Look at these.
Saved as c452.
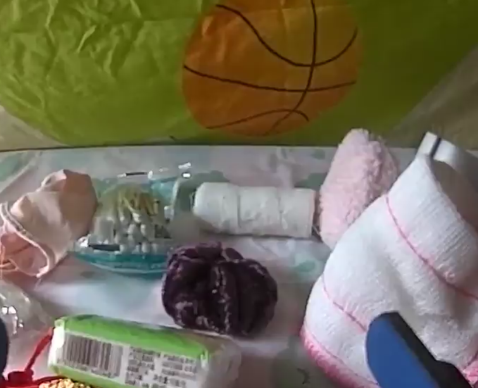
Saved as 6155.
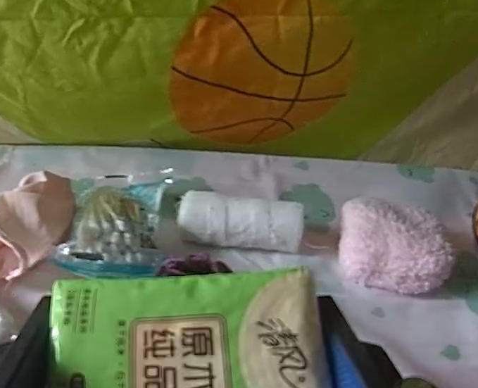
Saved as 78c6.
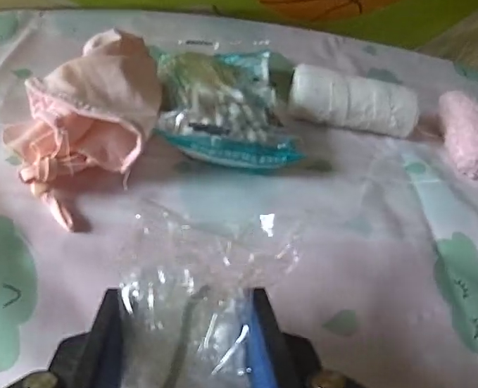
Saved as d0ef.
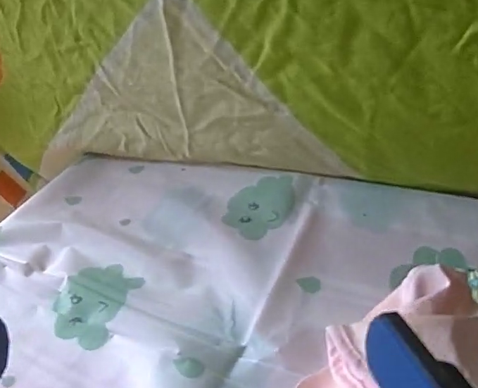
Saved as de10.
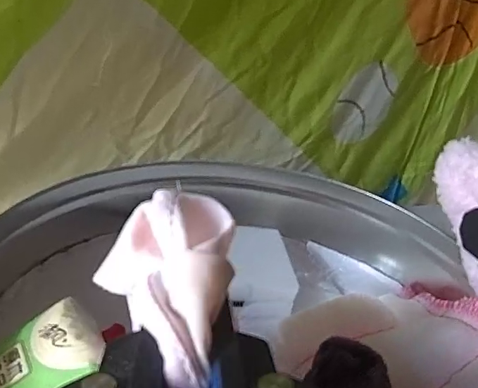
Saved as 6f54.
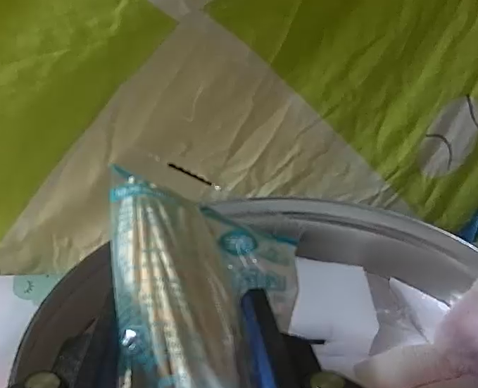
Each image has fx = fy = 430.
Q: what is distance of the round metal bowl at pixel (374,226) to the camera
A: 28.2 cm
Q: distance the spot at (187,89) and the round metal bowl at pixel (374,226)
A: 15.2 cm
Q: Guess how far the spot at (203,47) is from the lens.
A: 23.4 cm
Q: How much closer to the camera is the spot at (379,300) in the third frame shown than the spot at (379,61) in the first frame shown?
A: 16.9 cm
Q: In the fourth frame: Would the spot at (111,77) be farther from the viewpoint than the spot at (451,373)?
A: Yes
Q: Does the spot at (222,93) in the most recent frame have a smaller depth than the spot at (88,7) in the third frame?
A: Yes
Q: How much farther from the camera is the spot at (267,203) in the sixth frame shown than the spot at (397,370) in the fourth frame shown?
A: 18.3 cm
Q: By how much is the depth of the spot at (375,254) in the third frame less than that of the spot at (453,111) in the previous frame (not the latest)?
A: 18.9 cm
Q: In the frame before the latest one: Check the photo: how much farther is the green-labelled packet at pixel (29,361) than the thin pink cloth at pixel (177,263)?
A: 2.9 cm
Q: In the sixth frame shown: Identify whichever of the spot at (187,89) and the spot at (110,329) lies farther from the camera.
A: The spot at (187,89)
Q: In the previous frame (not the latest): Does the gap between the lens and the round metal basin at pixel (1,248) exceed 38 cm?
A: No
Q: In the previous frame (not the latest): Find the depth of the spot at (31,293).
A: 21.0 cm
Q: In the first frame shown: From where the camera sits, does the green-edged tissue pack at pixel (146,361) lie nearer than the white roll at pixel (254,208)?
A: Yes
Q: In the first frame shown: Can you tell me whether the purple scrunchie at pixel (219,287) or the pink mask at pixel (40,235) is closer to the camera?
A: The purple scrunchie
